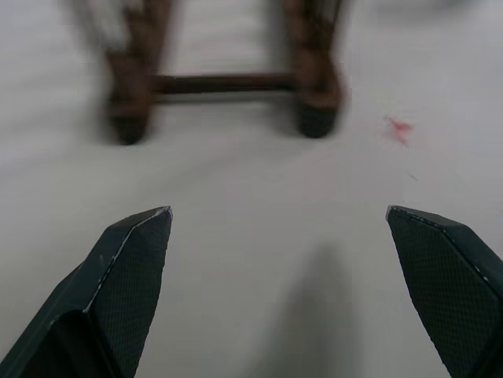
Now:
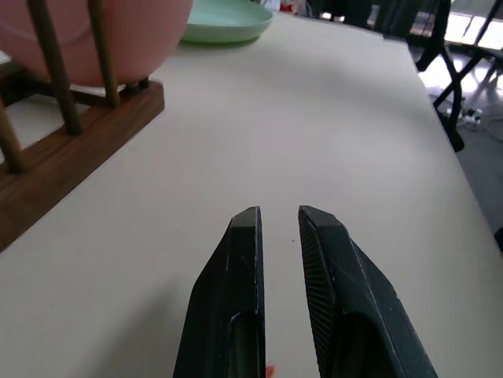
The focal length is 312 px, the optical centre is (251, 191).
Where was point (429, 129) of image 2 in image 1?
out of view
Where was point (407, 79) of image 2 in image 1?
out of view
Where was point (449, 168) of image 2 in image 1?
out of view
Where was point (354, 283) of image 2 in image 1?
on the gripper
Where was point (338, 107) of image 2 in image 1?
out of view
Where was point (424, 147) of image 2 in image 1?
out of view
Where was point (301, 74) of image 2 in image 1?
out of view
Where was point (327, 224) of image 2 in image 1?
on the gripper
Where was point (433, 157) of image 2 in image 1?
out of view
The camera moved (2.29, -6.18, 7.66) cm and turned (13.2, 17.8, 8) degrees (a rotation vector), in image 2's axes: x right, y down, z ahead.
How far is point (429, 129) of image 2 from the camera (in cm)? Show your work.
In image 1: out of view, so can't triangulate
Estimated depth ~ 28.0 cm
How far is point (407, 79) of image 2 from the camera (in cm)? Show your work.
In image 1: out of view, so can't triangulate
Estimated depth ~ 37.9 cm
